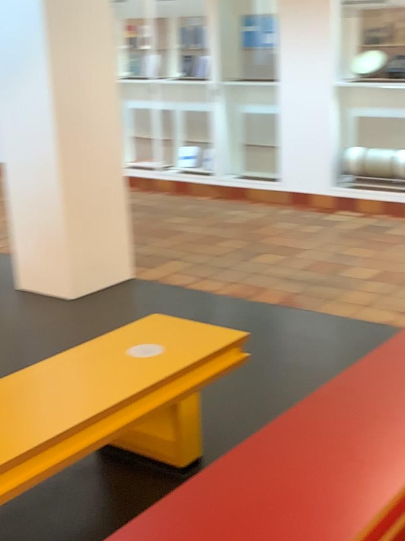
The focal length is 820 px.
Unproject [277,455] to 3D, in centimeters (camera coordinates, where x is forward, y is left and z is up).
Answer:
(232, -21, -53)

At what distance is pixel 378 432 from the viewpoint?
2430 millimetres

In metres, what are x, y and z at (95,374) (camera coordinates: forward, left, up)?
(2.93, 0.38, -0.37)

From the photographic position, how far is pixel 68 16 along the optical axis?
5.07m

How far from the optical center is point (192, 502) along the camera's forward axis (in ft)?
6.93

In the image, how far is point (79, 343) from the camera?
176 inches

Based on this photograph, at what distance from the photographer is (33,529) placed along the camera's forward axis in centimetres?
277

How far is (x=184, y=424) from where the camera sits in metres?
3.11

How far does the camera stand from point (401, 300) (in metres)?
4.89

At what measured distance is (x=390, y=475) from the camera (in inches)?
87.5

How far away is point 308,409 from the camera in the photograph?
2.57 m
